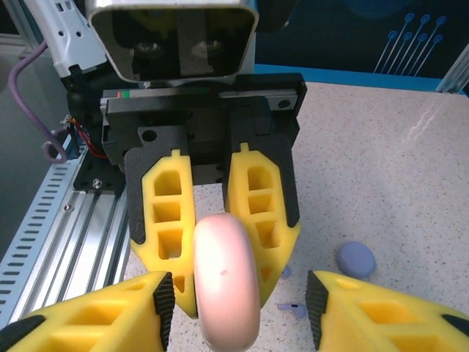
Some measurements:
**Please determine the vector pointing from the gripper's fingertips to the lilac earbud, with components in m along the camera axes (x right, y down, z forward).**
0.069, 0.119, 0.244

